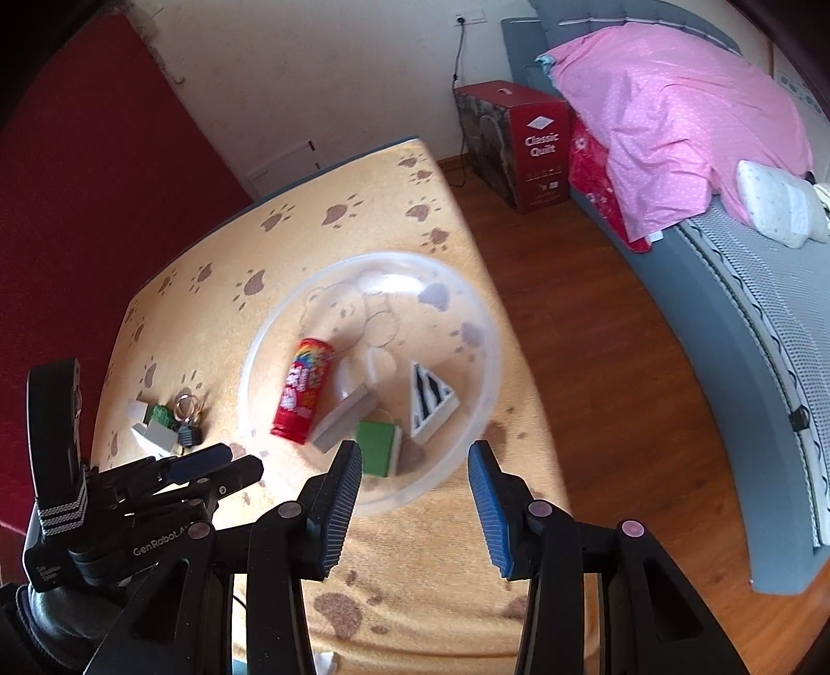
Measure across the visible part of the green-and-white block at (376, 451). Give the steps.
Real size ~ 3.9 cm
Endpoints: (374, 475), (380, 422)
Size in the image = sqrt((380 - 374)**2 + (475 - 422)**2) = 53 px
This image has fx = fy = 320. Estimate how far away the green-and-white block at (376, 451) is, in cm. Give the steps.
Distance from the camera = focal length * real size / size in the image = 320 * 3.9 / 53 = 23.5 cm
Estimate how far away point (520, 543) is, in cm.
7.0
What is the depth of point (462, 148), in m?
1.432
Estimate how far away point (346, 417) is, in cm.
23.2
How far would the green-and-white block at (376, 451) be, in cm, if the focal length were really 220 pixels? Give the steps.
Distance from the camera = focal length * real size / size in the image = 220 * 3.9 / 53 = 16.2 cm
